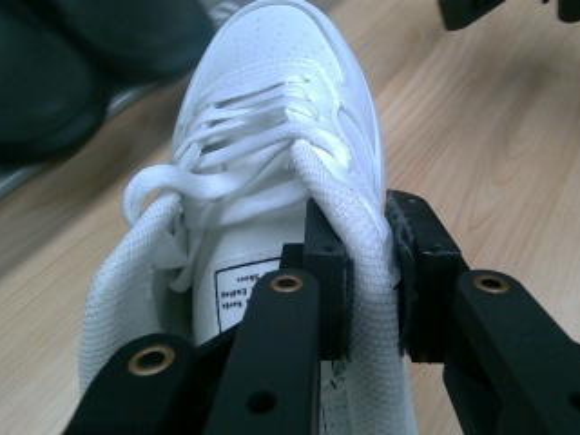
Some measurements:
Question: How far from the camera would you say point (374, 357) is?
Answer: 8.4 cm

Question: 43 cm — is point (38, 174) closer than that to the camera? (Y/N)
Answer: Y

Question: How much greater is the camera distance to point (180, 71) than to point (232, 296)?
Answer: 15.4 cm

